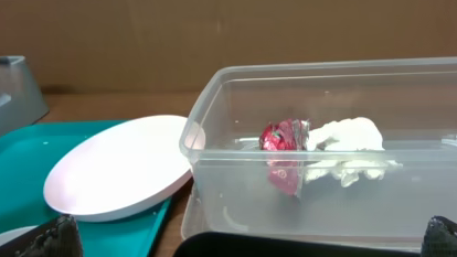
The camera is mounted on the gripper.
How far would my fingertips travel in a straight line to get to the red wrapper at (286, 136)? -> roughly 0.313 meters
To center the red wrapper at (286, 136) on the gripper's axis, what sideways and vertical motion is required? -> right 0.040 meters / down 0.131 meters
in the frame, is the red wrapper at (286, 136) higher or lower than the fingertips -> higher
